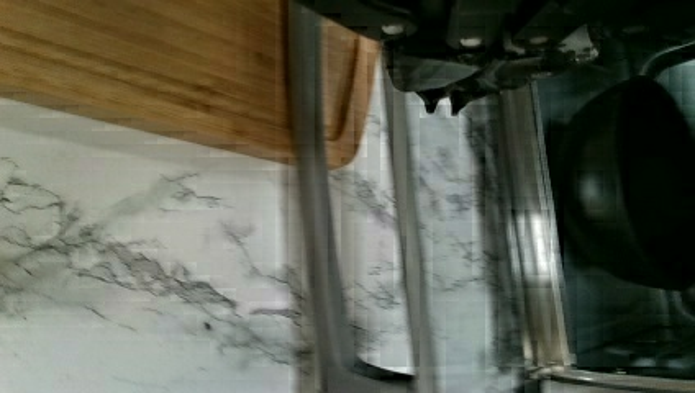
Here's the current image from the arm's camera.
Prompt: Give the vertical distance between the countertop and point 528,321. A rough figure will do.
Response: ~28 mm.

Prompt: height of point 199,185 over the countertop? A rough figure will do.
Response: ~0 mm.

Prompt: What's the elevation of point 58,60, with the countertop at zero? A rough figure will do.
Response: ~17 mm.

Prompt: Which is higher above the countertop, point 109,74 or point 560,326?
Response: Point 560,326.

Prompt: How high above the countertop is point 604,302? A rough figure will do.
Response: ~38 mm.

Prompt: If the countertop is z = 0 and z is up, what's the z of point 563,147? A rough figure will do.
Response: ~53 mm.

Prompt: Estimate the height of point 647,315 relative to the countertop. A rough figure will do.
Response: ~39 mm.

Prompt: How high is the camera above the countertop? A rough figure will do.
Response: ~257 mm.

